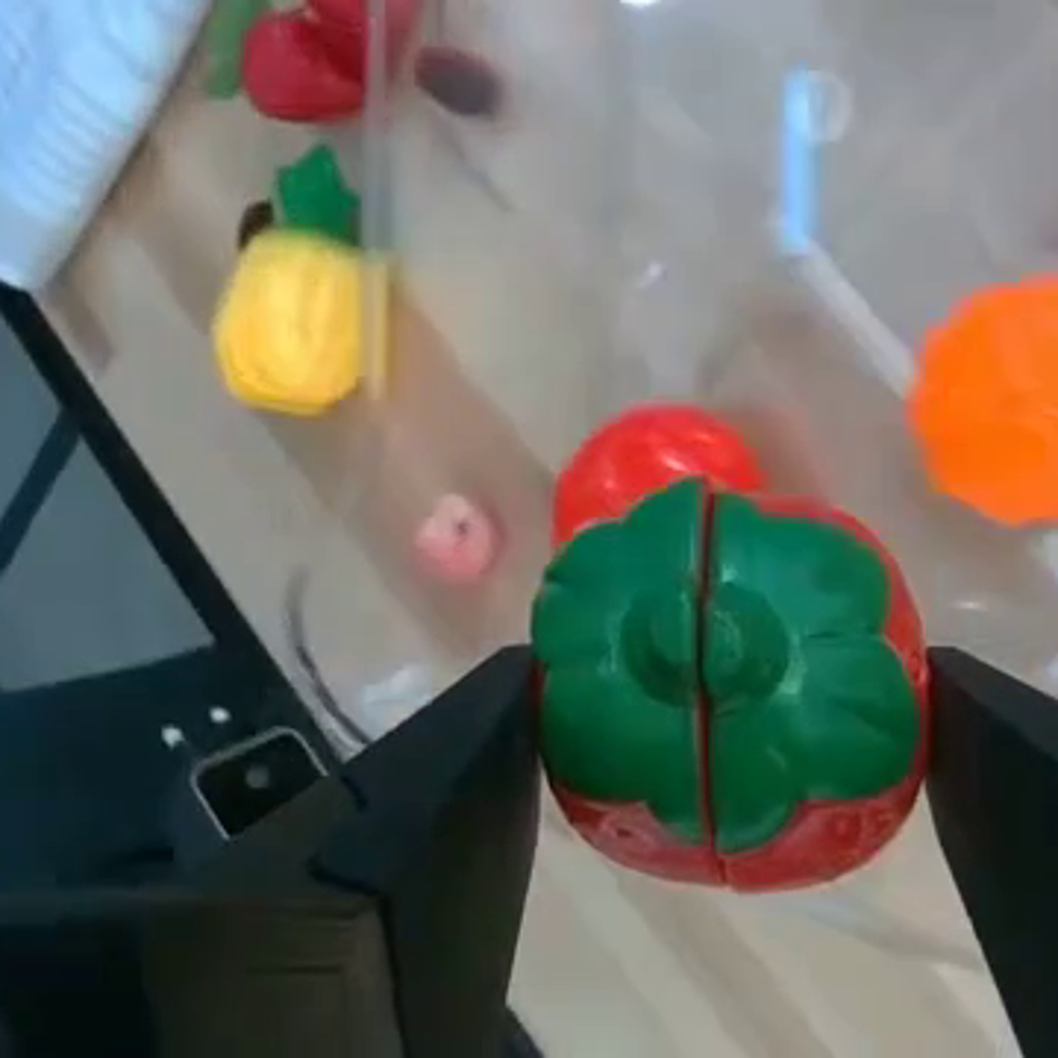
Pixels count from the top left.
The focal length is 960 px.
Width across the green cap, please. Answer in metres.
0.040 meters
